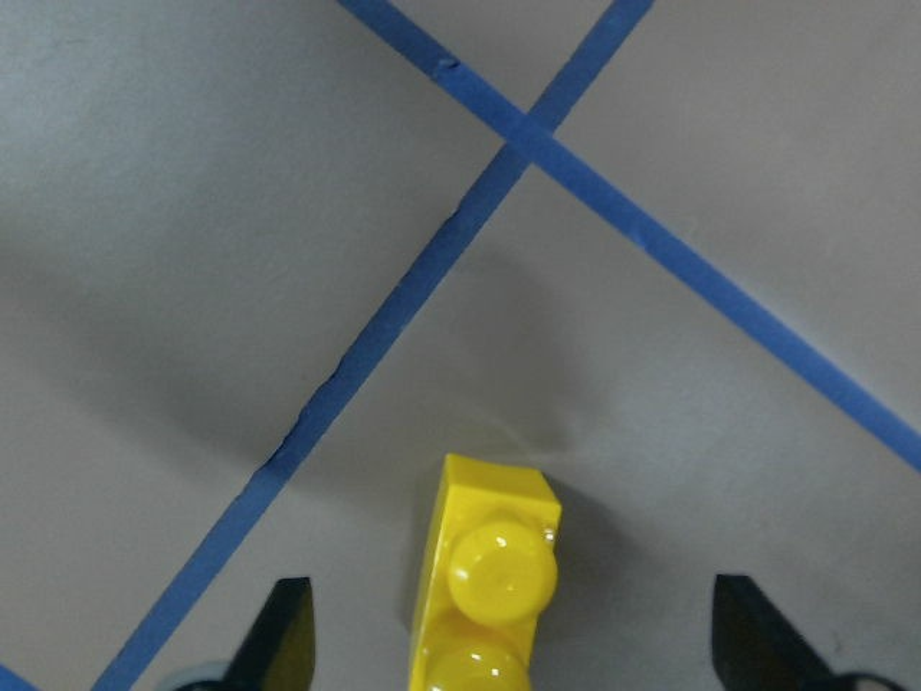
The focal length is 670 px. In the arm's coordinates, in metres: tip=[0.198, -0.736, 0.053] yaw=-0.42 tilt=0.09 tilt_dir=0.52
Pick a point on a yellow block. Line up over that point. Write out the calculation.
Yellow block: at (487, 582)
Where the gripper would land: (512, 577)
Error right in the picture ≈ -0.007 m
Error up in the picture ≈ -0.001 m
Picture right, in the arm's axes = (cos(yaw), sin(yaw)) = (cos(-0.42), sin(-0.42)) = (0.913, -0.408)
Picture up, in the arm's axes = (-sin(yaw), cos(yaw)) = (0.408, 0.913)
Move = error right * picture right + error up * picture up = -0.007 * (0.913, -0.408) + (-0.001) * (0.408, 0.913) = (-0.007, 0.002) m
Target = tip + move = (0.198, -0.736) + (-0.007, 0.002) = (0.191, -0.734) m
Distance to move = sqrt((-0.007)^2 + 0.002^2) = 0.007 m
Already lined up (within 0.02 m)? 0.007 < 0.02, so yes
